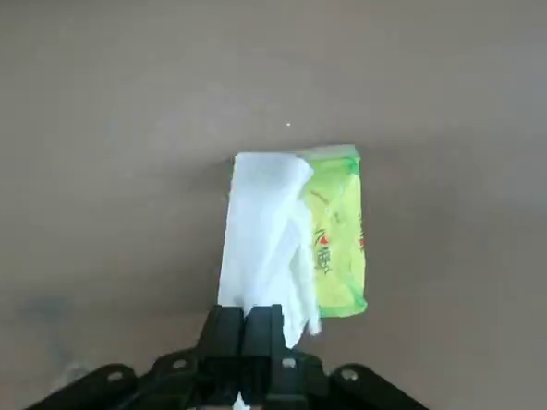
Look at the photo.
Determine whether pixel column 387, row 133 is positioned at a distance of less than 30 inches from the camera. Yes
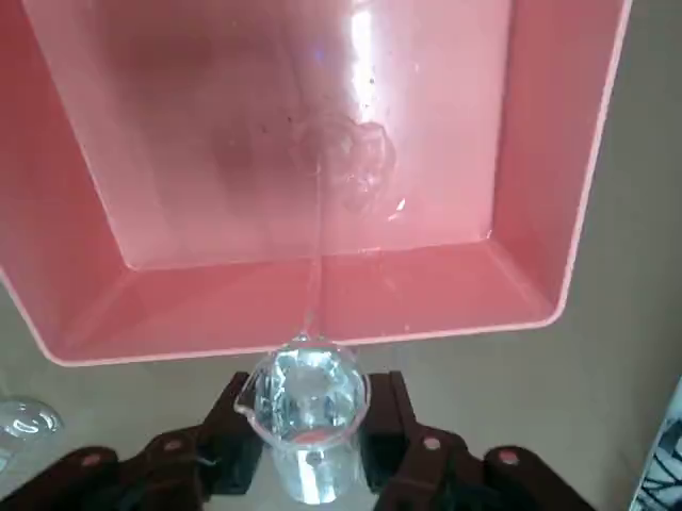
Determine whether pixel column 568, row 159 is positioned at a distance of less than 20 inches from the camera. Yes
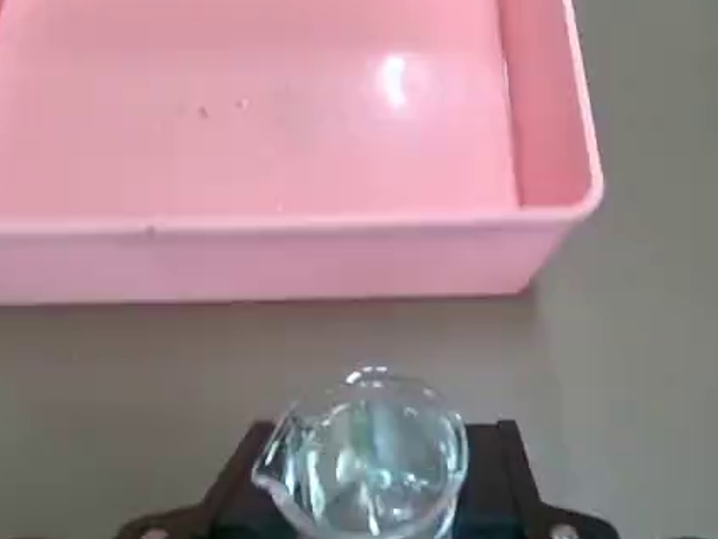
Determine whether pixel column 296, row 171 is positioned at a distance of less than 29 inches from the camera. Yes
